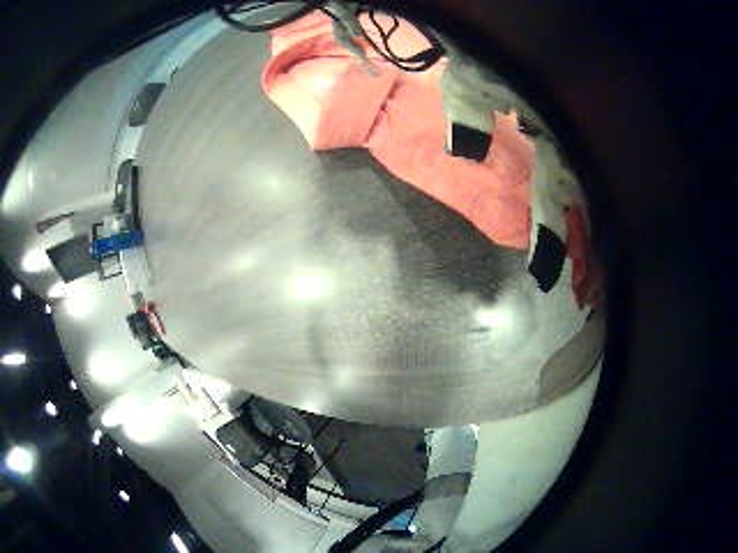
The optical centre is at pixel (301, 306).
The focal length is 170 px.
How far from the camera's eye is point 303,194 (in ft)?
0.522

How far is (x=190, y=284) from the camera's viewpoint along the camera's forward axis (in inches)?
14.45

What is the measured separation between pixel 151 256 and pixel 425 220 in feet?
2.625

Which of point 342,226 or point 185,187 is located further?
point 185,187

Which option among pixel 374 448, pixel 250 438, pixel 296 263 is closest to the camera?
pixel 296 263

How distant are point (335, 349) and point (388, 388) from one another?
8.3 cm

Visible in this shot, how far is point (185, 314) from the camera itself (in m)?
0.454

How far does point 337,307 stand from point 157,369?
4.994m

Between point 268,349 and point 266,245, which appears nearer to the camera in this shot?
point 266,245

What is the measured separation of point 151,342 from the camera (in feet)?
9.718

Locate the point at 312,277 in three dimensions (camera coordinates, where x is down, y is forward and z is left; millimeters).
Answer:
(-33, 189, -14)

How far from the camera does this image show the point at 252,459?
3.436 feet

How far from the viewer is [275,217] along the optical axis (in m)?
0.186

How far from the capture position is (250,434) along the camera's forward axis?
3.690 ft

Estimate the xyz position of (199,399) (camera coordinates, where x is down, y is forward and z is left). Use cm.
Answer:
(146.9, 227.3, 158.7)

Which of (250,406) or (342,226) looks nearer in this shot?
(342,226)

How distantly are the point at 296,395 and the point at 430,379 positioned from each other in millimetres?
218

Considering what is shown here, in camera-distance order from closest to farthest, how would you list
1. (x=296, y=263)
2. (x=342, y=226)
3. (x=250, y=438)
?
(x=342, y=226)
(x=296, y=263)
(x=250, y=438)

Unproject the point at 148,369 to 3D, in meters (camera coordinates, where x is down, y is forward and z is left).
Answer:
(1.548, 3.199, 3.711)

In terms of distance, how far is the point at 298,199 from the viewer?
0.163m

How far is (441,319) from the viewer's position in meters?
0.130

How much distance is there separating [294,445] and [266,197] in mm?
1716

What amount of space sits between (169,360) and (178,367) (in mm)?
305
